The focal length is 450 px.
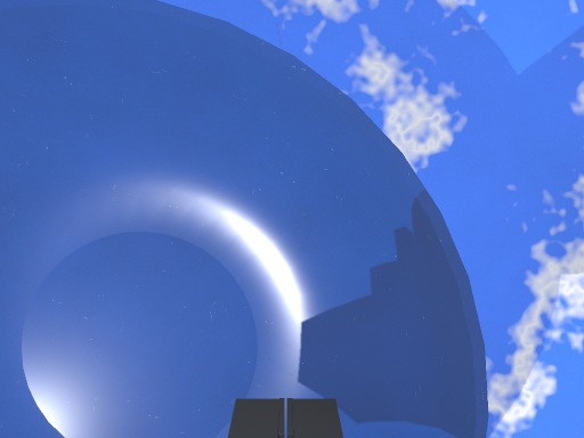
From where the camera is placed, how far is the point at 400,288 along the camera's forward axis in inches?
5.00

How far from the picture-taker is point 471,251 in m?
0.161

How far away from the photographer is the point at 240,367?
15.5 cm

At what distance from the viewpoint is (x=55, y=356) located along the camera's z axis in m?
0.153

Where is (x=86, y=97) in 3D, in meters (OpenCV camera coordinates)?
(-0.059, -0.035, 0.129)

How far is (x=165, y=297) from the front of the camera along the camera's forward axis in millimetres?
154

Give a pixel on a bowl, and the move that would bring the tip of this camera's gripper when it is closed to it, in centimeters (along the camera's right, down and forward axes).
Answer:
(212,238), offset (-2.5, -5.3, 2.3)

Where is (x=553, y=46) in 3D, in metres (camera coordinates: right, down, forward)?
(0.093, -0.061, 0.160)

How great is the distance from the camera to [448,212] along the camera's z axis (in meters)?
0.161

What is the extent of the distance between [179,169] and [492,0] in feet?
0.405

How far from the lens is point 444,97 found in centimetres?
15.9

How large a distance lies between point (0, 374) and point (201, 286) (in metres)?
0.073

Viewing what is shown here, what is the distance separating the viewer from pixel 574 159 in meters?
0.162
